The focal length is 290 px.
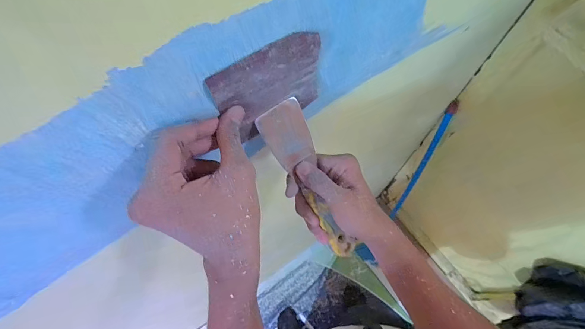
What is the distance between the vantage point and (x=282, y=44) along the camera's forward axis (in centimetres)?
21.5

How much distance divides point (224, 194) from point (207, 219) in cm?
2.1

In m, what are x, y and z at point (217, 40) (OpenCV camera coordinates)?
(-0.047, -0.078, 0.179)

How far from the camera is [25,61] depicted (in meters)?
0.435

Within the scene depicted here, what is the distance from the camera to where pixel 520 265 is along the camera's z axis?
1053 mm

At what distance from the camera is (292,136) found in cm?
29.0

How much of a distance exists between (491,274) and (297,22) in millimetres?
1402

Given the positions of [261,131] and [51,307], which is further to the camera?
[51,307]

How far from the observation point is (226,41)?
185mm

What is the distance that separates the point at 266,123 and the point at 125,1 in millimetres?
529

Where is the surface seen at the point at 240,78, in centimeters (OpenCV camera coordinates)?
(-3.9, -6.4, 21.4)

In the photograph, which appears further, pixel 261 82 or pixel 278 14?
pixel 261 82

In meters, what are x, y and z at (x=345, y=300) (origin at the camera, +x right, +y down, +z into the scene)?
(0.256, 0.664, 1.396)

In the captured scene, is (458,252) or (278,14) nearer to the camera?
(278,14)

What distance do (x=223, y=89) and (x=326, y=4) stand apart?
3.95 inches

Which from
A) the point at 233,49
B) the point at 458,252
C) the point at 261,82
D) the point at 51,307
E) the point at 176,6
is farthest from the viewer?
the point at 458,252

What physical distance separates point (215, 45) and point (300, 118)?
0.125m

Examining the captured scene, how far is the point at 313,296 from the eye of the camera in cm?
141.2

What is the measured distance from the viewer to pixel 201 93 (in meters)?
0.207

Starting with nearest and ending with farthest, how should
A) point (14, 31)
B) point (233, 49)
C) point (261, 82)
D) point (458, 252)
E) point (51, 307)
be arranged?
point (233, 49), point (261, 82), point (14, 31), point (51, 307), point (458, 252)

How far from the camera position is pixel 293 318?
1.372 metres

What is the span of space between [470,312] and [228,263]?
283 mm

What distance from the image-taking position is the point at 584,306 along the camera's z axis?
722 mm
